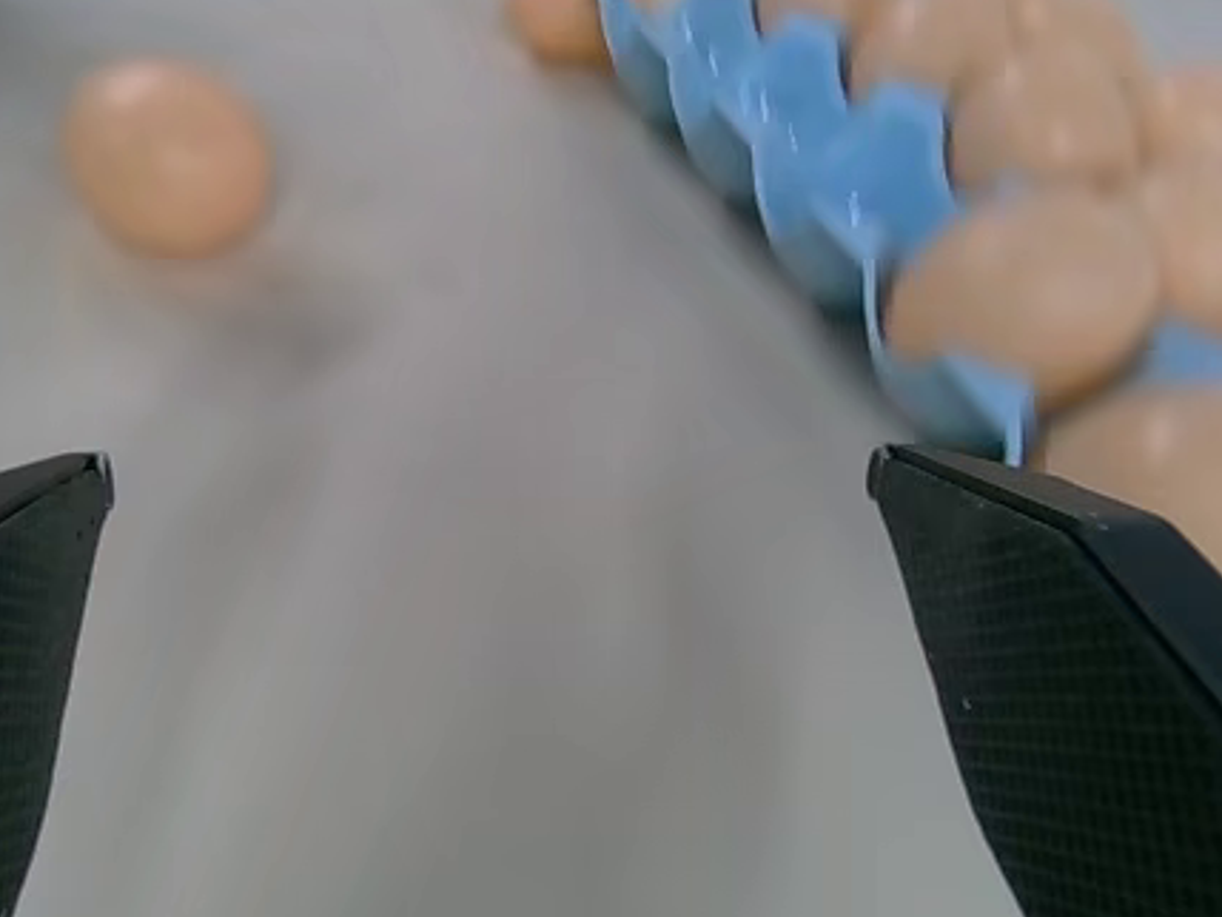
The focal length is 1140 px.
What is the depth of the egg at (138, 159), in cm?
24.7
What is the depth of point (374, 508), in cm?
20.7
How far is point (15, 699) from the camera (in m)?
0.079
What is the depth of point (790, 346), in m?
0.258
